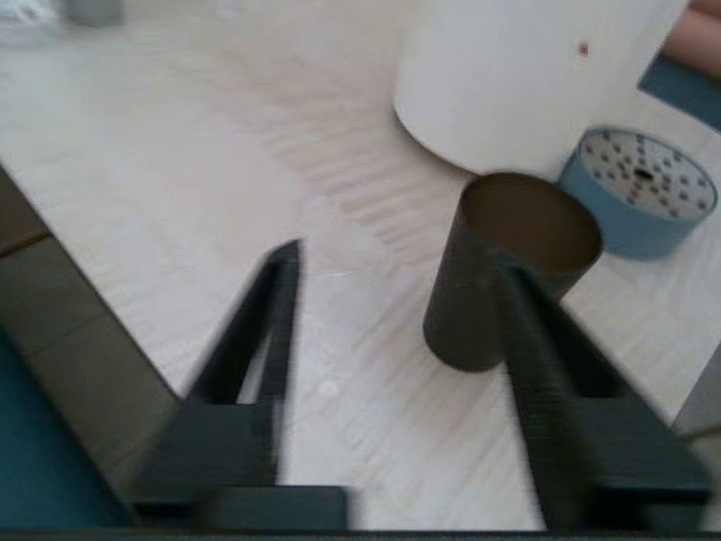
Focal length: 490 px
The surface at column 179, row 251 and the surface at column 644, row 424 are 33.5 centimeters apart.
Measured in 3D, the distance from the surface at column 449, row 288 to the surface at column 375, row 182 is 18.8 centimeters.
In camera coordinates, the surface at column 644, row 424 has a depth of 8.1 centimeters.
